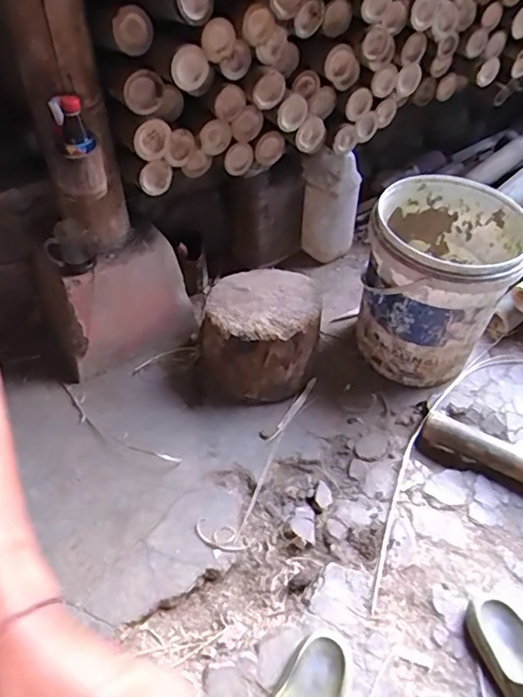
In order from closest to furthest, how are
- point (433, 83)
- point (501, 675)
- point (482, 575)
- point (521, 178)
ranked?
1. point (501, 675)
2. point (482, 575)
3. point (433, 83)
4. point (521, 178)

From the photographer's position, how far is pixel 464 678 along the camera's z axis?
0.89m

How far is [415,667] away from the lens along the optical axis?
89.7 centimetres

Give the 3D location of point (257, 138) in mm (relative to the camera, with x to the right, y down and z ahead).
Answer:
(-8, -436, 1149)

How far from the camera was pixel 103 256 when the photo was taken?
1.16 meters

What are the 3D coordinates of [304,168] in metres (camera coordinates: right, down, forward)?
(0.107, -0.445, 1.371)

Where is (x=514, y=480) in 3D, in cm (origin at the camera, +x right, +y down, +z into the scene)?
(49.8, 26.0, 111.0)

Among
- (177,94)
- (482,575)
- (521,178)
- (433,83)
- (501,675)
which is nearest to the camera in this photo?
(501,675)

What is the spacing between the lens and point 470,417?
4.002 ft

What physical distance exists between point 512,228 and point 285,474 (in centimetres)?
67.2

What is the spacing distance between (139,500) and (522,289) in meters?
0.97

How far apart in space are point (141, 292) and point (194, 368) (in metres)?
0.21

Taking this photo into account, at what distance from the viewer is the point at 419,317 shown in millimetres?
1095

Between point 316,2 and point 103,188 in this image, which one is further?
point 103,188

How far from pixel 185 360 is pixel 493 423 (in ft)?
2.26

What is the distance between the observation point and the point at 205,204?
4.901 feet

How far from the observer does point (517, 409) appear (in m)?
1.23

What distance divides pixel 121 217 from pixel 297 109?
16.30 inches

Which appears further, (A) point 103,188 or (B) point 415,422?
(B) point 415,422

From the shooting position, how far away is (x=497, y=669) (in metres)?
0.87

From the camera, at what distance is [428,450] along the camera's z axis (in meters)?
1.21

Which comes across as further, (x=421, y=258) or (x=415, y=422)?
(x=415, y=422)

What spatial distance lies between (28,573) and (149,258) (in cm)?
98.6
